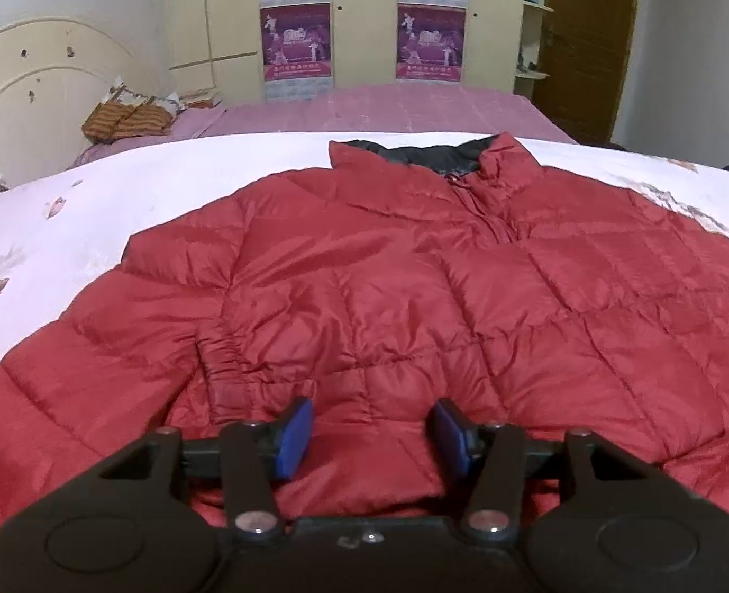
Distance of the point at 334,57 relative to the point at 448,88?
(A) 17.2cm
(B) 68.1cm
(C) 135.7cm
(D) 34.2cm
B
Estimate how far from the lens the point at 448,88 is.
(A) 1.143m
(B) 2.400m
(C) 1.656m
C
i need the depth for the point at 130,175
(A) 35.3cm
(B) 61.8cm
A
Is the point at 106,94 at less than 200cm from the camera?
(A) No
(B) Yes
B
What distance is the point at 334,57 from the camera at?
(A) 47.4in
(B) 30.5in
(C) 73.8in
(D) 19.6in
C
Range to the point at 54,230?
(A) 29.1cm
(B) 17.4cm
A
